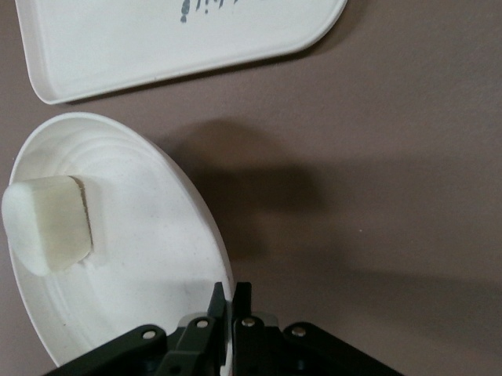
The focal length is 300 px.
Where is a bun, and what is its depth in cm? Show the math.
Position in the image: (49, 223)
Edge pixels: (36, 179), (58, 271)
Span in pixels = √((58 − 36)² + (271 − 179)²) = 95 px
True span ≈ 6.3 cm
Depth = focal length × true span ÷ span in pixels = 300 × 6.3 ÷ 95 = 19.9 cm
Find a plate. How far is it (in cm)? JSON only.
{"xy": [141, 258], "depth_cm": 20.4}
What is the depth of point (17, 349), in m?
0.410
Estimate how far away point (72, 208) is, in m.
0.209
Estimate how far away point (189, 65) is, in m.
0.205
